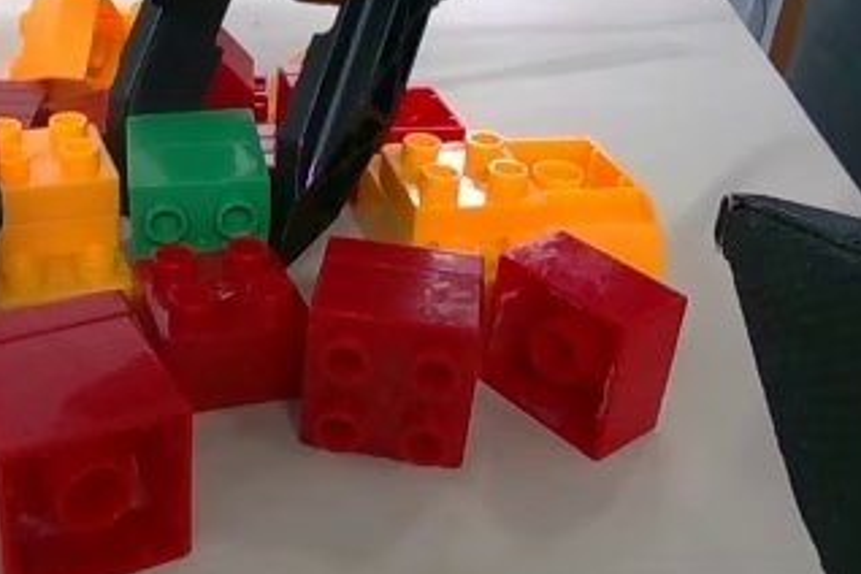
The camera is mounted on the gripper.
What's the distance from my viewpoint to the green block at <199, 174>? 8.5 in
What width must the gripper clear to close on the green block at <199, 174>? 1.1 in
